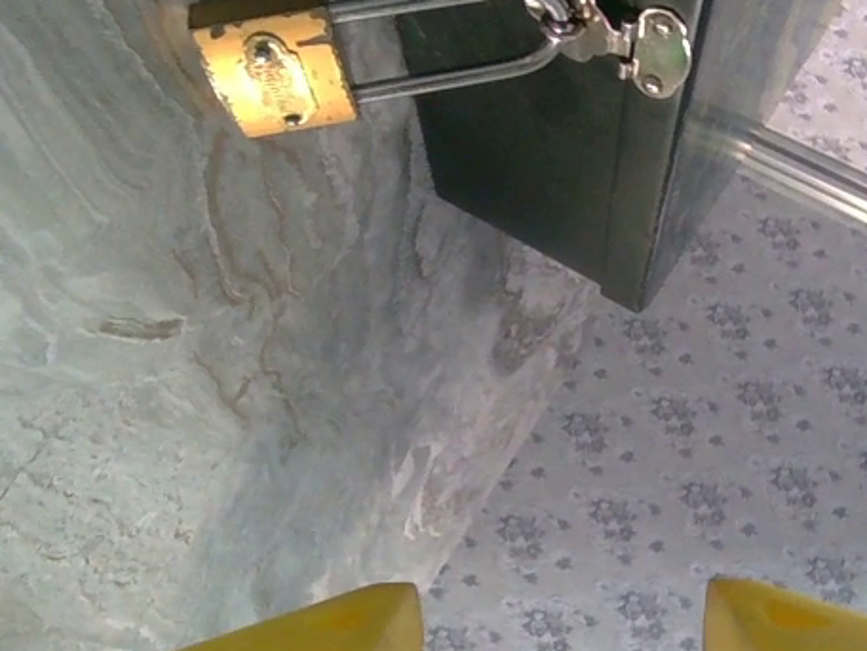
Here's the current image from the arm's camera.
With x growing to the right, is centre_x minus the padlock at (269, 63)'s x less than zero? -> no
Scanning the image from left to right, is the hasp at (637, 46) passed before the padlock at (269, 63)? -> no
